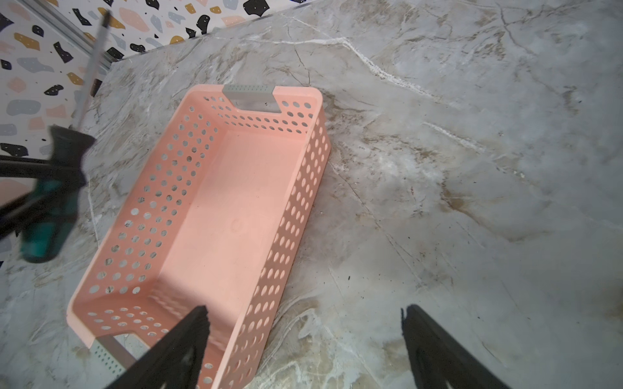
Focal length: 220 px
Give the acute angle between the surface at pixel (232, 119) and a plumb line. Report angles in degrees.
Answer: 4
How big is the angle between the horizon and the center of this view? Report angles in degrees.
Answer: 62
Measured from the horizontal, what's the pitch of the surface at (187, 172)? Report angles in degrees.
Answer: 86
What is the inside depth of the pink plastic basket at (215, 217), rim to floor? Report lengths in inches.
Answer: 3.1
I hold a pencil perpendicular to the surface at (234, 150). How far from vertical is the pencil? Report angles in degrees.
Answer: 1
